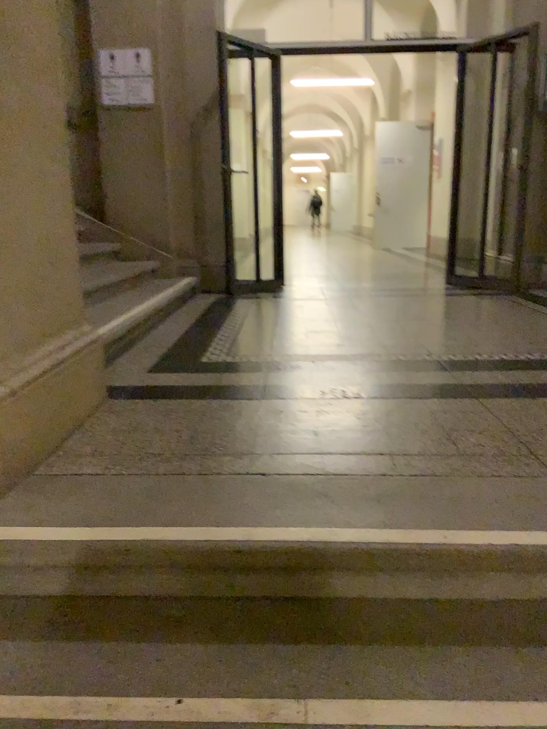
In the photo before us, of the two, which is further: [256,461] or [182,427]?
[182,427]

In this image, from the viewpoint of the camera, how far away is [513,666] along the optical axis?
3.72 feet

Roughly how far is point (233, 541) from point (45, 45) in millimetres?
1584

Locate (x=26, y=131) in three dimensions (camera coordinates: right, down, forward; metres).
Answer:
(-0.70, -0.64, 1.72)

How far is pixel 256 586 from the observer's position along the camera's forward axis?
136 centimetres

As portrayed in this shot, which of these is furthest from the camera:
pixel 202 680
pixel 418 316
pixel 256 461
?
pixel 418 316

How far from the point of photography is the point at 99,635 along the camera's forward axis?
1235mm

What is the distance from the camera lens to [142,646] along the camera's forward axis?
1197mm

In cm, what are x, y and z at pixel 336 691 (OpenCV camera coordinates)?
(11, 60, 108)

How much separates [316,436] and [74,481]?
2.38ft

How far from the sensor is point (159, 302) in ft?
13.2

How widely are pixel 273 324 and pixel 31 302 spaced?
7.01ft

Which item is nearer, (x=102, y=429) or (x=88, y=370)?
(x=102, y=429)

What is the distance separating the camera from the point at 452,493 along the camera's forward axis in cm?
149

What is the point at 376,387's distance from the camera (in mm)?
2406

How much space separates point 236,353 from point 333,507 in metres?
1.70

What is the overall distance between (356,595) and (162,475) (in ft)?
1.94

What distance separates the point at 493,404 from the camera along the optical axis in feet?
7.07

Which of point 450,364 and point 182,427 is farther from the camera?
point 450,364

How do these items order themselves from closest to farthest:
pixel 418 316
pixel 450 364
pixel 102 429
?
pixel 102 429
pixel 450 364
pixel 418 316

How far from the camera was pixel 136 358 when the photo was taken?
118 inches

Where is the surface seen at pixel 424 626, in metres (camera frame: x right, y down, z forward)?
(0.31, 0.56, 1.25)

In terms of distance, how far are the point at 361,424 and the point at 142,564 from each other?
90 cm
